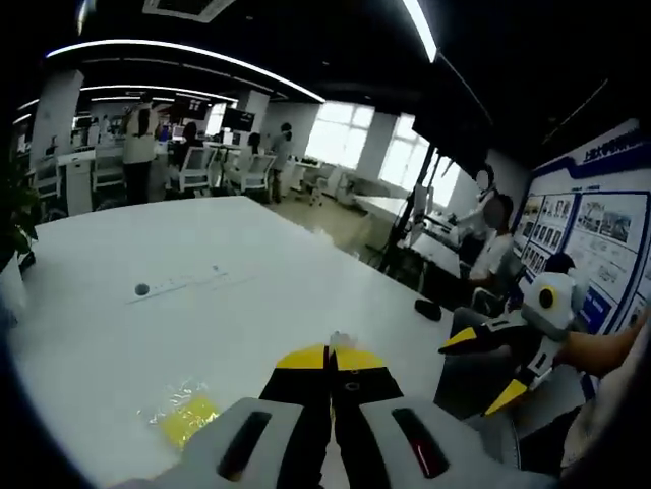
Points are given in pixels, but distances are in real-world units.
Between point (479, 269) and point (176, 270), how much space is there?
1.844 m

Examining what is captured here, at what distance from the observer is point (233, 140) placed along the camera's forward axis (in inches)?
124.43

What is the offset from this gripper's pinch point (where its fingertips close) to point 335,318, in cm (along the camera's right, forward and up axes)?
(1.6, 37.1, -12.5)

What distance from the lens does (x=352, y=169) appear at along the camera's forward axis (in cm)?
507.9

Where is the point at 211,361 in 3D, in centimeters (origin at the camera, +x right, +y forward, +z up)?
(-20.2, 28.8, -19.8)

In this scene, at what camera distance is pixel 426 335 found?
51.3 cm

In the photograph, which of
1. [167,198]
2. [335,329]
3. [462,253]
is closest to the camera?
[335,329]

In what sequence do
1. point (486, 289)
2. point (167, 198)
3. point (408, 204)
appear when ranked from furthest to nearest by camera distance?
1. point (167, 198)
2. point (486, 289)
3. point (408, 204)

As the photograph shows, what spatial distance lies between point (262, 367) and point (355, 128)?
18.197 feet

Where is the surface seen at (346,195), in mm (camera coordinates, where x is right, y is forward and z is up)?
(393, 4941, 1159)

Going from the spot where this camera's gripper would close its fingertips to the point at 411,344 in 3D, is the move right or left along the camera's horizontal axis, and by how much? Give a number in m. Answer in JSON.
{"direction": "right", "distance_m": 0.207}

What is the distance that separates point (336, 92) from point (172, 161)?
4108 millimetres

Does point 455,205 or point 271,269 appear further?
point 455,205

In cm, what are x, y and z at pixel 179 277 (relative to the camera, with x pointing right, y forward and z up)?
(-36.8, 43.2, -8.0)

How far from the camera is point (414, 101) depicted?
3.390 meters

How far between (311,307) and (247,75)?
240.19 inches

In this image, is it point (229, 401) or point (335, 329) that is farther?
point (335, 329)

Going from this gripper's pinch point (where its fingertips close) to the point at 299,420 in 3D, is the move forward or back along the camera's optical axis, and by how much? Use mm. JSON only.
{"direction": "back", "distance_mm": 79}

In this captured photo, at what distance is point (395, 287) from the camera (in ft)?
2.346

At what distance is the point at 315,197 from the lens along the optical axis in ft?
14.848

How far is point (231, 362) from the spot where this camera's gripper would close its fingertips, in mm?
287

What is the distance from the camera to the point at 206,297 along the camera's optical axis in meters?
0.417

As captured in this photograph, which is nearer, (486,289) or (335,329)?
(335,329)

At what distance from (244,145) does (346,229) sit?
7.815ft

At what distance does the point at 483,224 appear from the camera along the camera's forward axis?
1.872 meters

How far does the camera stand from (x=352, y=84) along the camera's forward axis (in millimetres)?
3646

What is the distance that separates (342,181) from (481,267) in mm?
4025
